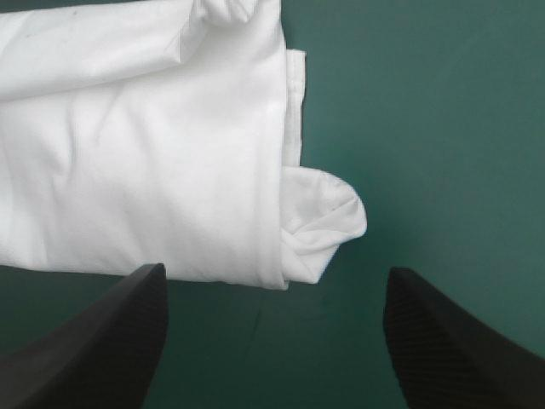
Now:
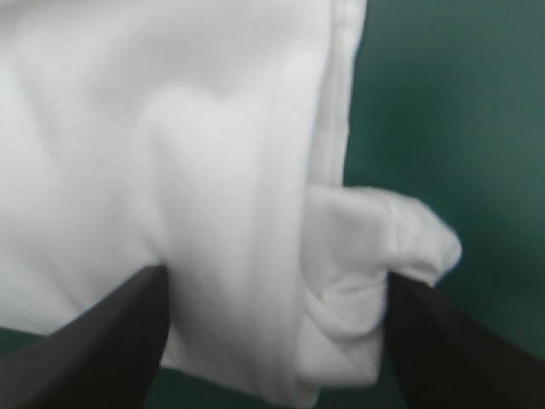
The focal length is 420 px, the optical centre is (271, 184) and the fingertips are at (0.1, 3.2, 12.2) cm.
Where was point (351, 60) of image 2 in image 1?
[300, 108]
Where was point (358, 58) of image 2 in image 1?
[304, 106]
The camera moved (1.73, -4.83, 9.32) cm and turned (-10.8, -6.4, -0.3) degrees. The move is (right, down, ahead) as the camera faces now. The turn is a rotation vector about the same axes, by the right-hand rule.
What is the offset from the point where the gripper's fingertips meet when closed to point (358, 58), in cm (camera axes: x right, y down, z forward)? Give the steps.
In image 1: (304, 106)
Lens distortion: small
Without the rotation = (304, 106) rotated by (10.8, 6.4, 0.3) degrees = (356, 18)
Disparity in y = 18 - 58 = -40 px
Pixels from centre = 18 - 184 = -166 px
Depth = (focal length · move down - pixels from centre · move ahead) / disparity = (420 · (-4.83) - (-166) · 9.32) / (-40) = (-2028.6 - (-1547.12)) / (-40) = -481.48 / (-40) = 12.0 cm
Right of the camera = (x - centre x) · depth / focal length = (358 - 271) · 12.0 / 420 = 2.5 cm
Down from the camera = (y - centre y) · depth / focal length = (58 - 184) · 12.0 / 420 = -3.6 cm
From the fingertips = (right, down, depth) - fingertips = (2.5, -3.6, 12.0) - (0.1, 3.2, 12.2) = (2.4, -6.8, -0.2) cm
Would closing now pinch that exact spot? no
